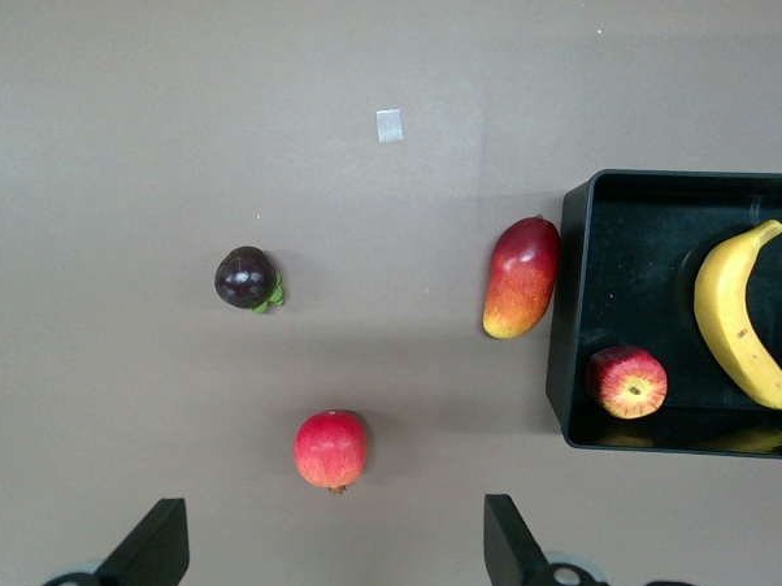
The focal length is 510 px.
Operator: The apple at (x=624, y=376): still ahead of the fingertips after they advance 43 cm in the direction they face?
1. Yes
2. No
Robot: 2
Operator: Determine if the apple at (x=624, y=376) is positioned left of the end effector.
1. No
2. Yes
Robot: 1
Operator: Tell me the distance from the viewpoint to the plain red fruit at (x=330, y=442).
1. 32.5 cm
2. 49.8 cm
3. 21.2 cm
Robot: 2
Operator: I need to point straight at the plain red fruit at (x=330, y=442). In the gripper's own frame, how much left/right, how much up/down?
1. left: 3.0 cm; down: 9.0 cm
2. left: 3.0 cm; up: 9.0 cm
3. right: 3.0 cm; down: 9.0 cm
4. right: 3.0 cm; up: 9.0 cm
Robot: 1
